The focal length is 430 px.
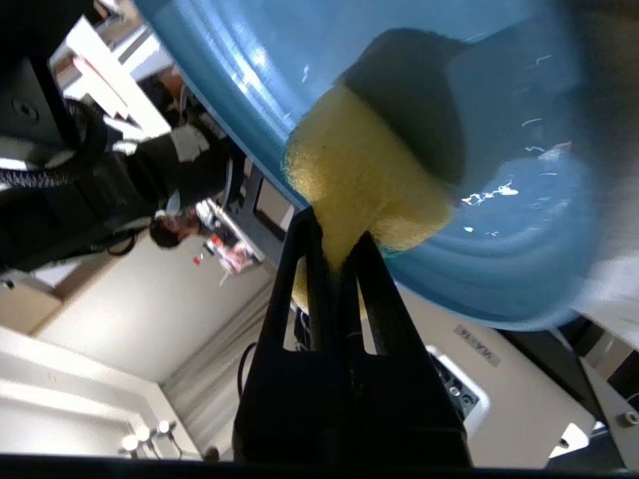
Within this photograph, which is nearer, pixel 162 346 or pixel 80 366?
pixel 80 366

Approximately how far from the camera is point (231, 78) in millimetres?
199

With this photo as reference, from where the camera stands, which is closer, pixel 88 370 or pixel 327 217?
pixel 327 217

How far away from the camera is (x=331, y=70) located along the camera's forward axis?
6.10 inches

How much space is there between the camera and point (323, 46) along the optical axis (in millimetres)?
151

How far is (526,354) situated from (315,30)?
30.7 centimetres

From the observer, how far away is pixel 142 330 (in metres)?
4.075

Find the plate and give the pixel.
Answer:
(511, 253)

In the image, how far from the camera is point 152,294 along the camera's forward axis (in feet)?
12.700

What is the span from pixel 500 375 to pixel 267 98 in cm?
26.6

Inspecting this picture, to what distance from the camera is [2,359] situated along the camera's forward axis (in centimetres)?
308.5

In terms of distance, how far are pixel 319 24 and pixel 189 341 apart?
4812 mm

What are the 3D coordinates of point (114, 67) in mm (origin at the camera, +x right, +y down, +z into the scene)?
(-496, -416, 1002)

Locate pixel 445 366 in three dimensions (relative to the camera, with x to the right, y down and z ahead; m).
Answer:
(0.094, 0.095, 0.328)

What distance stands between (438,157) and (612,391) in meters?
0.323

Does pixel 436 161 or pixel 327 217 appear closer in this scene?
pixel 327 217

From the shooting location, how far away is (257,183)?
465mm

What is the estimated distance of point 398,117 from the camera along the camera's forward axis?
0.134 meters
